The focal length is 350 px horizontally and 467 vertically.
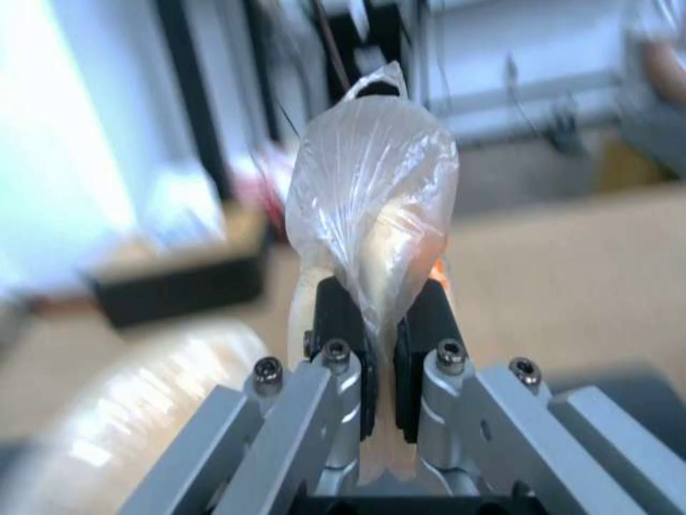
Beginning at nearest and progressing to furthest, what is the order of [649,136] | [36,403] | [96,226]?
[36,403] < [96,226] < [649,136]

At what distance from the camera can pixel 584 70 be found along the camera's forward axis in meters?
2.263

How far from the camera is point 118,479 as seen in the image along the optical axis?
0.933 ft

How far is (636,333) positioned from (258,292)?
437 millimetres

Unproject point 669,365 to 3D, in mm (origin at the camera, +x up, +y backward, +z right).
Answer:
(-75, -322, 304)

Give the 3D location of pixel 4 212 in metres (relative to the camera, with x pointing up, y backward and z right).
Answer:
(0.047, -0.480, -0.475)

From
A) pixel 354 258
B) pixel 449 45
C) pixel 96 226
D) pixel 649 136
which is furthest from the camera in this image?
pixel 449 45

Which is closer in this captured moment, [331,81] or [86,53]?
[86,53]

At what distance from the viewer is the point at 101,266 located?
0.442 metres

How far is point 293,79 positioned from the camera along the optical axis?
1448mm

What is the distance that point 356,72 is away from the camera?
2.277 metres

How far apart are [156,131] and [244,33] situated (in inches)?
18.39

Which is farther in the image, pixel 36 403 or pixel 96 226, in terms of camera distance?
pixel 96 226

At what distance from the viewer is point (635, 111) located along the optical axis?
1311 mm

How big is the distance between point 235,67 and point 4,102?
534 millimetres

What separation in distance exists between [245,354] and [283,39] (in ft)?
4.349

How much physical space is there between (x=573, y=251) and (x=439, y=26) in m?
2.061

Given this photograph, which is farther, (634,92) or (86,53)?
(634,92)

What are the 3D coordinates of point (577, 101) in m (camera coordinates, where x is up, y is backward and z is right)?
(0.794, -2.335, 1.577)

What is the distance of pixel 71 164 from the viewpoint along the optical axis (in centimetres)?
46.4

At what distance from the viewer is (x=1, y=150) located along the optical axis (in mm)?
435

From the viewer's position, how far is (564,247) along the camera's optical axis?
456 mm

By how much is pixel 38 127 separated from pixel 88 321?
0.678ft
